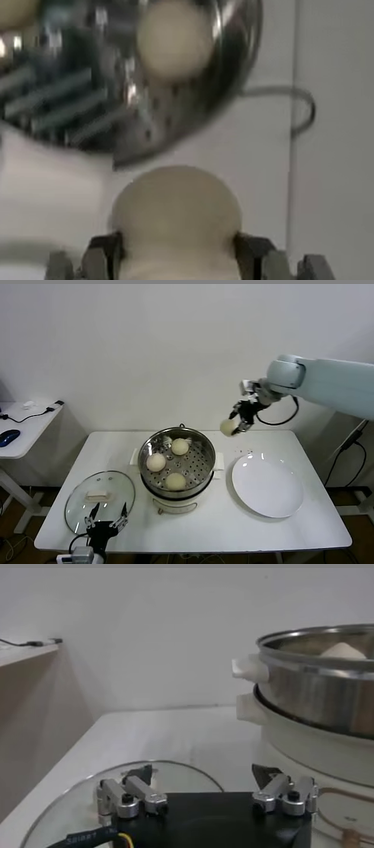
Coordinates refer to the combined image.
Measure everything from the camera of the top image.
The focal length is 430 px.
Q: How far away does point [76, 55] sit from the point where this was shot, in millimetres?
A: From the lens, point [76, 55] is about 396 mm away.
Q: Give me the range from the camera to point [338, 118]. Measure in millimetres.
A: From where the picture was taken, point [338, 118] is about 662 mm away.
Q: Say the depth of point [22, 4]. Measure in millimetres.
A: The distance from the camera to point [22, 4] comes out to 375 mm.
Q: nearer the camera? point [37, 244] or point [98, 84]
A: Between point [37, 244] and point [98, 84], the one closer to the camera is point [98, 84].
Q: Less than 250 mm from the camera: is that where point [14, 66] is? Yes or no?
A: No.
Q: Point [18, 275] is how far from the camera, in millimetres?
A: From the look of it, point [18, 275] is 453 mm from the camera.
